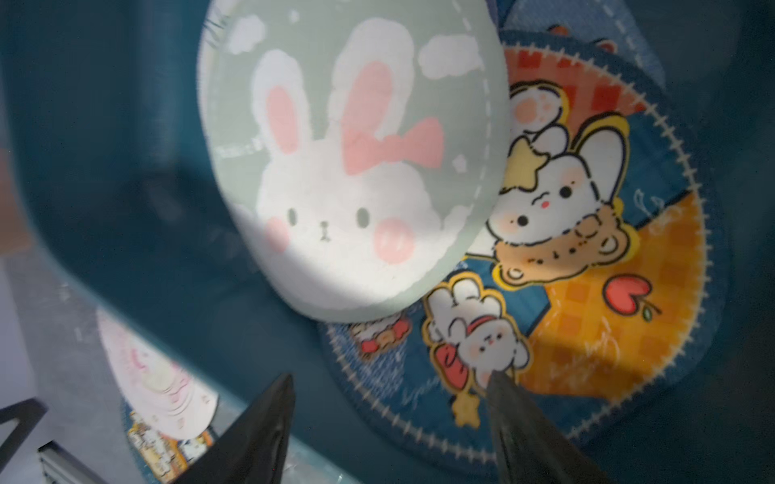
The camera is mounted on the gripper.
**Which way is the bunny coaster located at [344, 168] from the fingertips, left or right, and how far, in cm? Say it as you would aloud.**
Two centimetres left.

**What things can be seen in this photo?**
There are several mats or coasters with cartoon animals, a dark blue-green bin holding some of them, and dark gripper fingers at the bottom edge.

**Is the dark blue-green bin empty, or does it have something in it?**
It has something in it: several cartoon mats are lying inside.

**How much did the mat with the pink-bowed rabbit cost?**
The photo doesn't show a price, so I can't tell.

**How far does the camera sit from the bunny coaster located at [344, 168], in cm? Say it as you would aloud.**
Thirteen centimetres.

